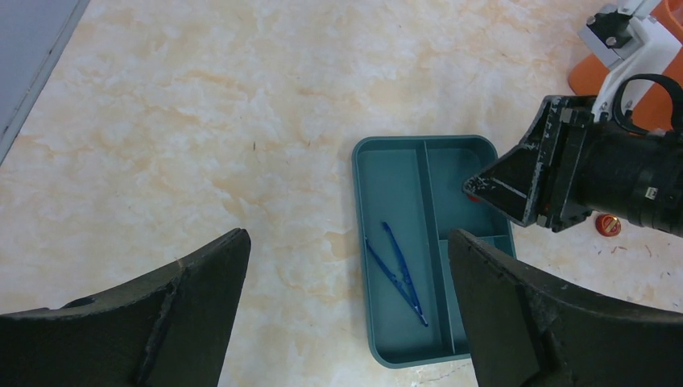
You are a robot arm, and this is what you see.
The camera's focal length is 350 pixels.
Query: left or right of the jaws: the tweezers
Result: Right.
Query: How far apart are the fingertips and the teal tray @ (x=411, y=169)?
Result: Approximately 240mm.
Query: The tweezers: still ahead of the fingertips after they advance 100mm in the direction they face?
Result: No.
